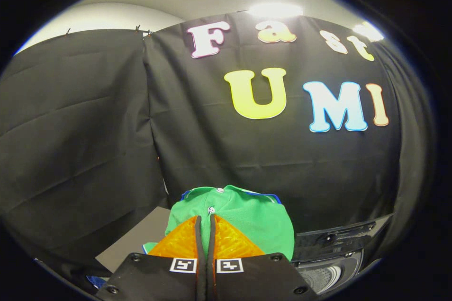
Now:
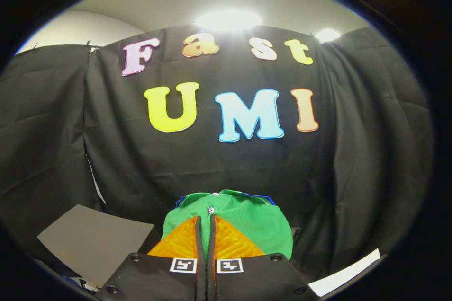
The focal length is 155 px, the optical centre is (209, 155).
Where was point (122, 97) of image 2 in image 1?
[197, 81]
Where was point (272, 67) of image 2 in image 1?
[347, 61]
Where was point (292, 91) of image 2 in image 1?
[366, 85]
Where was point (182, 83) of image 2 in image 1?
[267, 67]
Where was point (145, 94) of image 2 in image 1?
[225, 77]
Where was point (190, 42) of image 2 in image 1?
[263, 28]
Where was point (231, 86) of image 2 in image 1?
[316, 75]
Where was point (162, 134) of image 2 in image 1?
[247, 121]
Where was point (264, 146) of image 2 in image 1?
[349, 139]
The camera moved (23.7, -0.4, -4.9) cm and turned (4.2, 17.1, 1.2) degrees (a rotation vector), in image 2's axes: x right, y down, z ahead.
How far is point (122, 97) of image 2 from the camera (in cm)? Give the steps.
Match in image 1: (197, 81)
Lens distortion: too large to triangulate
Depth ≈ 77.8 cm
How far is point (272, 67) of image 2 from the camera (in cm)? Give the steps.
Match in image 1: (347, 61)
Lens distortion: too large to triangulate
Depth ≈ 72.3 cm
